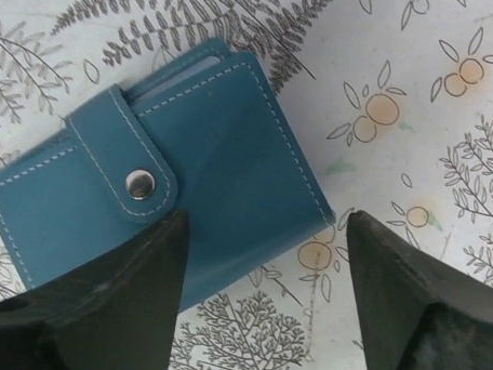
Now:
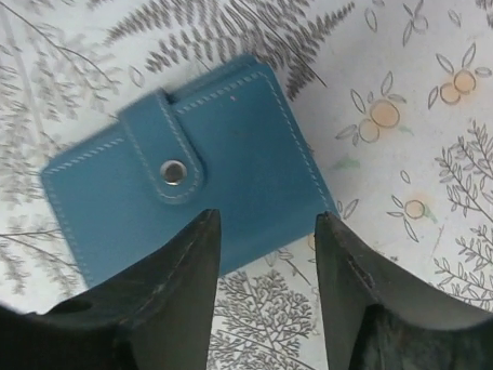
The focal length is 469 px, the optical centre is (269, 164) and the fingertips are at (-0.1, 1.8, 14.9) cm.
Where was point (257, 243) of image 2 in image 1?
[241, 260]
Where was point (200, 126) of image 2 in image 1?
[169, 127]
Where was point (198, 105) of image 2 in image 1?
[168, 103]
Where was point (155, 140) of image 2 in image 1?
[114, 146]
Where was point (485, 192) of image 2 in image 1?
out of view
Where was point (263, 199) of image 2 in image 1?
[247, 213]
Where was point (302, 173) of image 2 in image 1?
[294, 180]
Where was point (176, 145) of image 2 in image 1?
[141, 151]
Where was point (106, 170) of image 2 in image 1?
[58, 183]
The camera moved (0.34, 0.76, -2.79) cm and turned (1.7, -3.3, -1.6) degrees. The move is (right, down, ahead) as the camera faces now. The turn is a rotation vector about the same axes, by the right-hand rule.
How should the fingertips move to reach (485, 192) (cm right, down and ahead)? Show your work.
Match in image 1: out of view, so can't triangulate
Depth by eye ~ 20.1 cm
Right of the camera = (x - centre x) * depth / focal length = (485 - 269) * 20.1 / 469 = 9.3 cm
Down from the camera = (y - centre y) * depth / focal length = (192 - 164) * 20.1 / 469 = 1.2 cm
From the fingertips = (right, down, depth) - fingertips = (9.3, 1.2, 20.1) - (-0.1, 1.8, 14.9) = (9.4, -0.6, 5.2) cm
Between the fingers? no
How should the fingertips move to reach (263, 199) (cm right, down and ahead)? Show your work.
Match in image 1: (247, 213)
Lens distortion: small
Corrected for the turn = (247, 213) rotated by (-1.7, 3.3, 1.6) degrees = (272, 227)
Parallax in y = 227 - 199 = 28 px
Pixels from centre = 227 - 164 = 63 px
Depth = (focal length * move down - pixels from centre * move ahead) / parallax = (469 * 0.76 - 63 * (-2.79)) / 28 = (356.44 - (-175.77)) / 28 = 532.21 / 28 = 19.0 cm
Right of the camera = (x - centre x) * depth / focal length = (263 - 269) * 19.0 / 469 = -0.2 cm
Down from the camera = (y - centre y) * depth / focal length = (199 - 164) * 19.0 / 469 = 1.4 cm
From the fingertips = (right, down, depth) - fingertips = (-0.2, 1.4, 19.0) - (-0.1, 1.8, 14.9) = (-0.1, -0.4, 4.1) cm
Between the fingers? no
